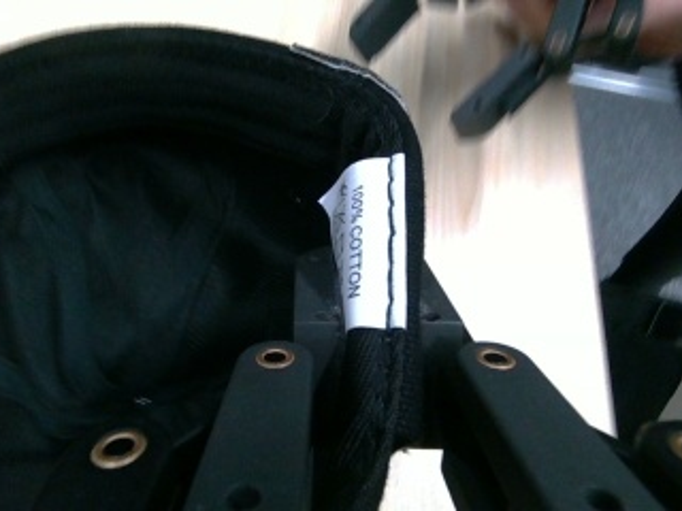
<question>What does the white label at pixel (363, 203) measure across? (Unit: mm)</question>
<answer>I'd put it at 15 millimeters.</answer>
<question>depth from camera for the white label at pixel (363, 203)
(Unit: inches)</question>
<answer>The camera is 4 inches from the white label at pixel (363, 203).</answer>
